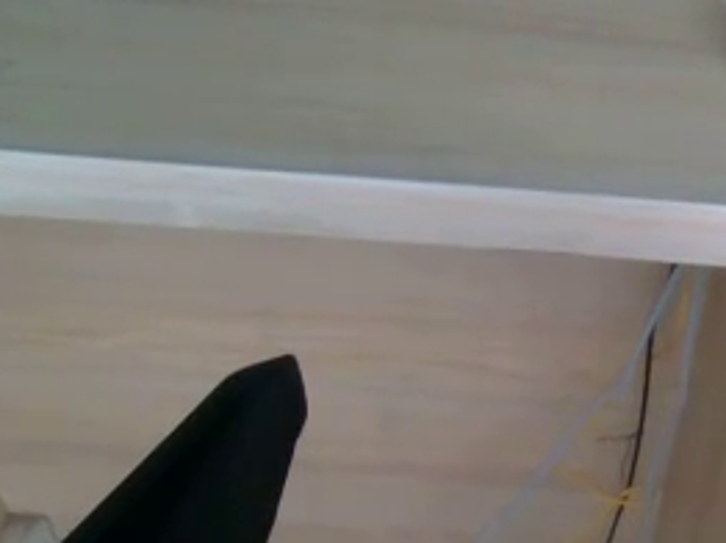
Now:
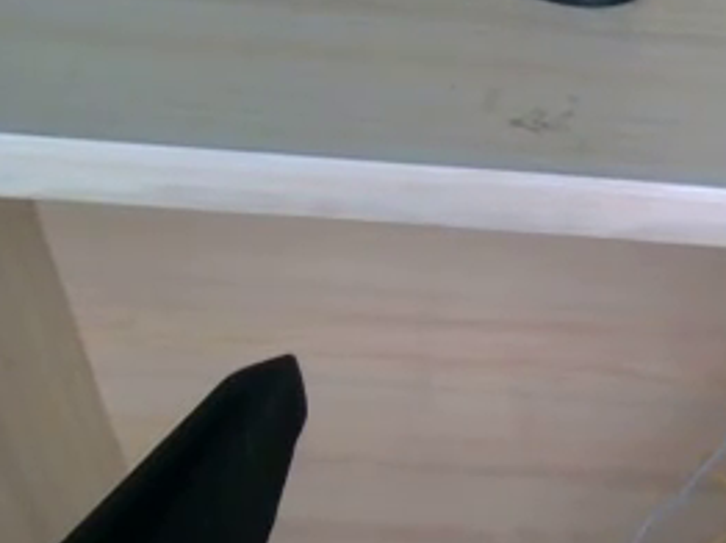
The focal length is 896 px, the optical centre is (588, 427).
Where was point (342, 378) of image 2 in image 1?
[192, 372]
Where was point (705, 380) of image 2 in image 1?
[556, 378]
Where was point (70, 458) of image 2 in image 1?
out of view
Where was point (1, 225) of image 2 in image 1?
out of view
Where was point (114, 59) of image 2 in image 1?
out of view
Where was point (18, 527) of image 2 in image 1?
out of view
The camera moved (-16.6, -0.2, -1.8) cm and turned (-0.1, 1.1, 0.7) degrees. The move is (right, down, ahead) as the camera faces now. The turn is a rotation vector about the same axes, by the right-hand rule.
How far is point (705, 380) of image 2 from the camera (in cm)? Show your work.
Same point in image 1: (556, 378)
Lens distortion: small
Without the rotation = (556, 378) rotated by (0.1, -1.1, -0.7) degrees = (538, 377)
Shift in x = 538 − 705 = -167 px
Pixels from centre = 538 − 588 = -50 px
Depth = (focal length × move right − pixels from centre × move ahead) ÷ shift = (896 × (-16.6) − (-50) × (-1.8)) ÷ (-167) = (-14873.6 − 90) ÷ (-167) = -14963.6 ÷ (-167) = 89.6 cm
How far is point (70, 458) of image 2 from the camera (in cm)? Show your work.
Same point in image 1: out of view, so can't triangulate
Depth by eye ≈ 80.7 cm
